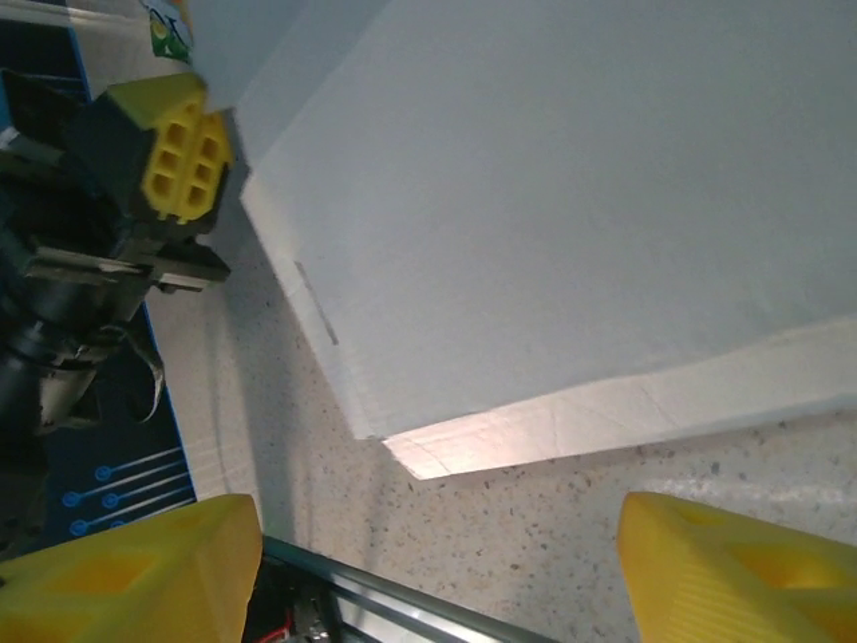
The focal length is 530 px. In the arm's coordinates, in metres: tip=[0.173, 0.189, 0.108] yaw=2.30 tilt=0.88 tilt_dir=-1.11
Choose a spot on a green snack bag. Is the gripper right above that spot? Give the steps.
Green snack bag: at (177, 47)
Where the gripper would land: (689, 386)
Offset right in the image ≈ -0.370 m
Offset up in the image ≈ 0.163 m
Image right, in the arm's axes = (cos(yaw), sin(yaw)) = (cos(2.30), sin(2.30)) = (-0.666, 0.746)
Image up, in the arm's axes = (-sin(yaw), cos(yaw)) = (-0.746, -0.666)
Move = offset right × image right + offset up × image up = -0.370 × (-0.666, 0.746) + 0.163 × (-0.746, -0.666) = (0.125, -0.385) m
Target = tip + move = (0.173, 0.189) + (0.125, -0.385) = (0.298, -0.196) m
Length of the move = √(0.125² + (-0.385)²) = 0.405 m
Lined up (within 0.02 m)? 0.405 ≥ 0.02, so no
